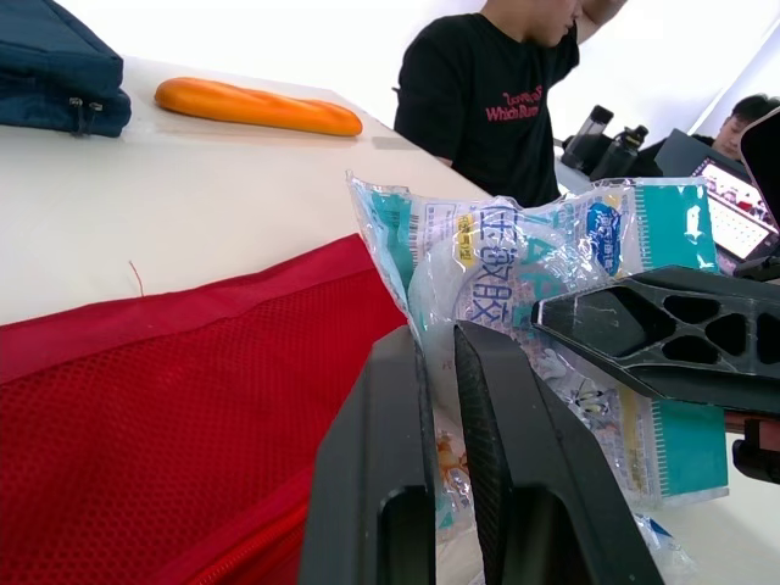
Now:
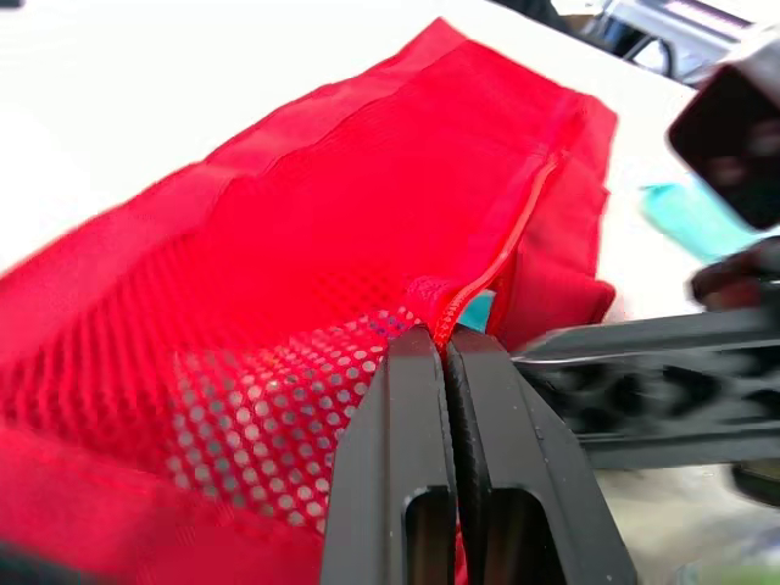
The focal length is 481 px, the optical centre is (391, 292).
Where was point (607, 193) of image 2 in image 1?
hidden
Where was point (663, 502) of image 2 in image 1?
out of view
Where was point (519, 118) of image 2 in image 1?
hidden
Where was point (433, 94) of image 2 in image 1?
hidden
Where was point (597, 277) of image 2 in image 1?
hidden
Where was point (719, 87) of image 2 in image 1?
moved
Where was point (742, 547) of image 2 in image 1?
out of view
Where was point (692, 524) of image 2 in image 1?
out of view
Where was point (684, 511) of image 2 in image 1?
out of view
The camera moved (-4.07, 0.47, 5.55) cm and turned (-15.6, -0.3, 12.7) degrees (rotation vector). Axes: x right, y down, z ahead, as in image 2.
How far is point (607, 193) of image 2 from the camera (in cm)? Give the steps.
In image 1: hidden, so can't triangulate
Depth ≈ 26.4 cm
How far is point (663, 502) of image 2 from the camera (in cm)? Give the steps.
In image 1: out of view, so can't triangulate
Depth ≈ 15.0 cm
